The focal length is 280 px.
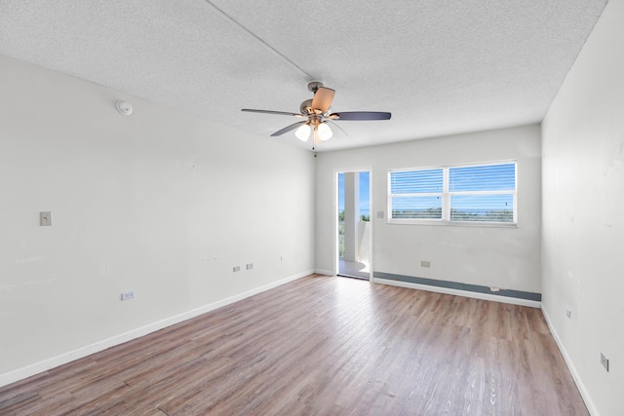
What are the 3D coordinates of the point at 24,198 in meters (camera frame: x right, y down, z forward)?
(-2.39, -0.08, 2.37)

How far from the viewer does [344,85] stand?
108 inches

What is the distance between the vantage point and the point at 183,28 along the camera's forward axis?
75.5 inches

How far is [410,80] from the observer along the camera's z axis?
2656 mm

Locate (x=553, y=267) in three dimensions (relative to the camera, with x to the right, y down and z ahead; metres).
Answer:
(2.65, 0.65, 3.13)

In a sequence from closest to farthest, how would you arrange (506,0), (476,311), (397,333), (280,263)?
(506,0), (397,333), (476,311), (280,263)

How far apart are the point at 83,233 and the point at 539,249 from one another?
218 inches

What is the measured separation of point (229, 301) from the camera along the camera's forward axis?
13.6 ft

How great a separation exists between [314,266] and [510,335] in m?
3.67

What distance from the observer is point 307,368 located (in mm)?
2496

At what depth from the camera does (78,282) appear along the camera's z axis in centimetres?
266

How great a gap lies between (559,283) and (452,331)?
1.16 m

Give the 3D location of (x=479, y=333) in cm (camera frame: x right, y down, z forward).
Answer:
(187, 141, 318)

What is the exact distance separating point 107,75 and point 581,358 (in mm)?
4560

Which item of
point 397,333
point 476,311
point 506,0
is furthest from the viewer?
point 476,311

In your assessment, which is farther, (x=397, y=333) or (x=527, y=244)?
(x=527, y=244)

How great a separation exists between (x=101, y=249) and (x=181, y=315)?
124 centimetres

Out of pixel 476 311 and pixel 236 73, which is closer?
pixel 236 73

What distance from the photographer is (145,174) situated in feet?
10.5

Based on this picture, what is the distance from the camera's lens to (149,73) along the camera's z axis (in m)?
2.56

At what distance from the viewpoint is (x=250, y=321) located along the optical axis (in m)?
3.51

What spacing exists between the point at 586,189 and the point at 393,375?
6.69ft

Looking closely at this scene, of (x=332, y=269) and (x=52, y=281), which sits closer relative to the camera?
(x=52, y=281)
